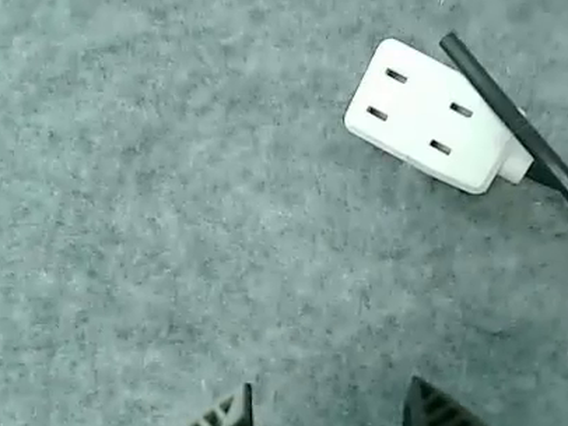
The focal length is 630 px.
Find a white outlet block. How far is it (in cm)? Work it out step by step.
Location: (414, 108)
Opposite edges: (363, 79), (527, 170)
Size in the image = sqrt((527 - 363)^2 + (170 - 79)^2) = 188 px
True size ≈ 5.6 cm
Distance = focal length * true size / size in the image = 630 * 5.6 / 188 = 18.8 cm
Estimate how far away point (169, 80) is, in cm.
21.4
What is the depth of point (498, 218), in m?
0.203
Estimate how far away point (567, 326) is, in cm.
19.2
